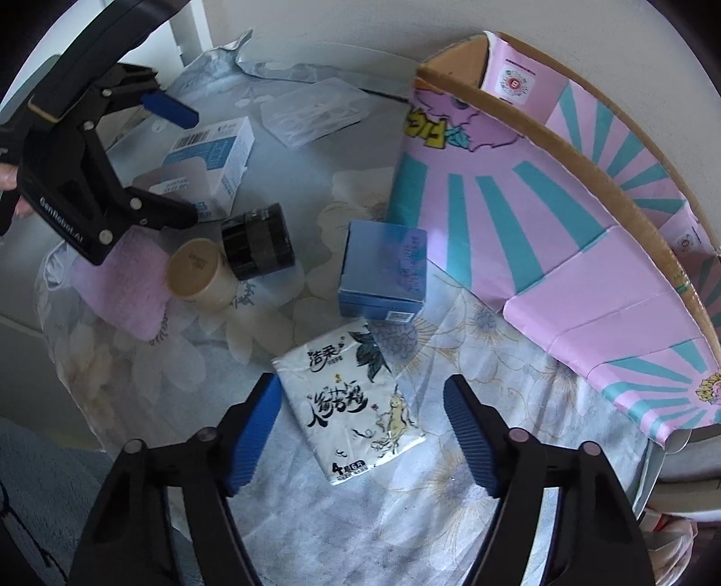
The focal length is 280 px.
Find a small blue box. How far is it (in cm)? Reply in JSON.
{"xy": [384, 263], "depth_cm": 12.1}
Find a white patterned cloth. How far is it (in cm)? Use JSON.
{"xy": [409, 521], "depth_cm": 11.2}
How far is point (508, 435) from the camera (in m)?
0.072
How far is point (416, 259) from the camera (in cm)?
12.2
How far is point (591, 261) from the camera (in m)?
0.079
